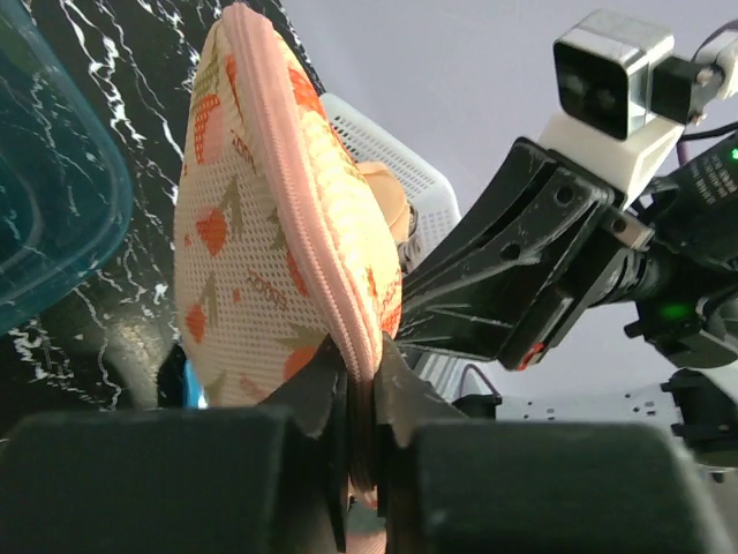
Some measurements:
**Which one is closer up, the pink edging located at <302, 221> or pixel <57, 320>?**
The pink edging located at <302, 221>

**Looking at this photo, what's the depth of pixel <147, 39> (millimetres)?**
481 mm

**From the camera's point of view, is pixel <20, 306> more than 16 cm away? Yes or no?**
Yes

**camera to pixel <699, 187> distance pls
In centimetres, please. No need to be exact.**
22 cm

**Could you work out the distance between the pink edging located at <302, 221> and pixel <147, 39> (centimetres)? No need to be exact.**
51 cm

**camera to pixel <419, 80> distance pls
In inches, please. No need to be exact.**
29 in

